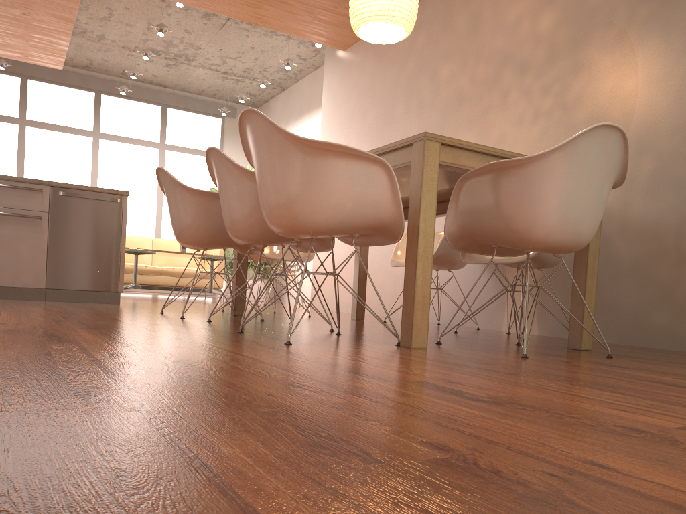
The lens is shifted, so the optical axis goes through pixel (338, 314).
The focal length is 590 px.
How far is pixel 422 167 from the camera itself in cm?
220

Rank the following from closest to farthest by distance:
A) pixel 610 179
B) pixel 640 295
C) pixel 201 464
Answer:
1. pixel 201 464
2. pixel 610 179
3. pixel 640 295

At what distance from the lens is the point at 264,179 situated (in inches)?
89.1

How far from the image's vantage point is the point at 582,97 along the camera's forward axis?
12.0 feet

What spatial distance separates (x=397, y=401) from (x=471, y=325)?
3.49 metres

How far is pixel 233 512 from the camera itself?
1.64ft

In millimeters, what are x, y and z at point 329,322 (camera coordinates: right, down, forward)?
(-48, 40, 2991)

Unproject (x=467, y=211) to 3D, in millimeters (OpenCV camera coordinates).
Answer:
(527, -418, 2408)

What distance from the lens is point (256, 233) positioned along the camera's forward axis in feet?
9.30

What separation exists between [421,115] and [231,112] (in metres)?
5.23

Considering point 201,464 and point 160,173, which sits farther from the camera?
point 160,173

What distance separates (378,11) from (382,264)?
253 cm

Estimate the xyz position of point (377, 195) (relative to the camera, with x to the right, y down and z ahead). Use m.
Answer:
(0.15, -0.45, 2.22)

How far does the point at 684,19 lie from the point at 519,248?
186 centimetres

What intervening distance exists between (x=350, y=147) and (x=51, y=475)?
1.70 m

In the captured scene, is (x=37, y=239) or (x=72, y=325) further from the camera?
(x=37, y=239)

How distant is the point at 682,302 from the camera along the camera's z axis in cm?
307

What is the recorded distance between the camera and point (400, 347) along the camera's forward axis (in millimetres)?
2277

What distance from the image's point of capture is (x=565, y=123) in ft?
12.3

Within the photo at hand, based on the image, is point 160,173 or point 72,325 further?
point 160,173

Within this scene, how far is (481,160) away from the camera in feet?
7.71

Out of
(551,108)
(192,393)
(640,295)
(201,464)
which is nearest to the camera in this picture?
(201,464)

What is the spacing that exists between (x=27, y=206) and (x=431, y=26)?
3.56 metres
